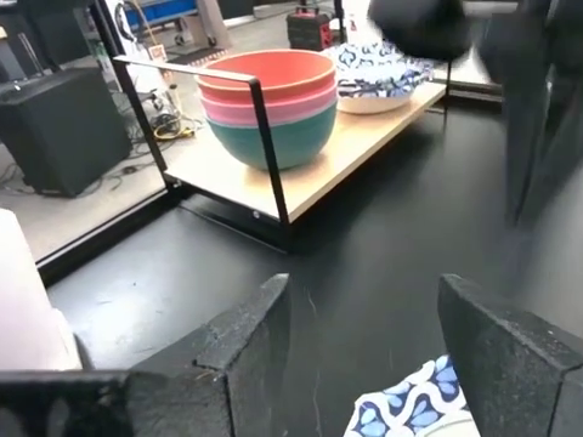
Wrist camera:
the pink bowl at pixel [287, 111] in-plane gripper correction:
5 centimeters to the left, 3 centimeters up.
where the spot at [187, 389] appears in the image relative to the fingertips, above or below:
Below.
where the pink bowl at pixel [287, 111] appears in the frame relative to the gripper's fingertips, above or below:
Above.
